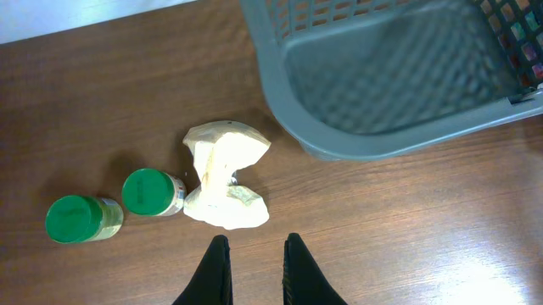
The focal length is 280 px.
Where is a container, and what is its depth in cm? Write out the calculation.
Pixel: (83, 219)
Edges: (84, 196), (84, 241)
Span in pixels = 241 - 196 = 45 px
Physical span ≈ 6.2 cm
Distance = focal length * physical span / span in pixels = 280 * 6.2 / 45 = 38.6 cm
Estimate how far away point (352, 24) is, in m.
0.490
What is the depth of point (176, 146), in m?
0.482
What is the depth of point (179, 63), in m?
0.518
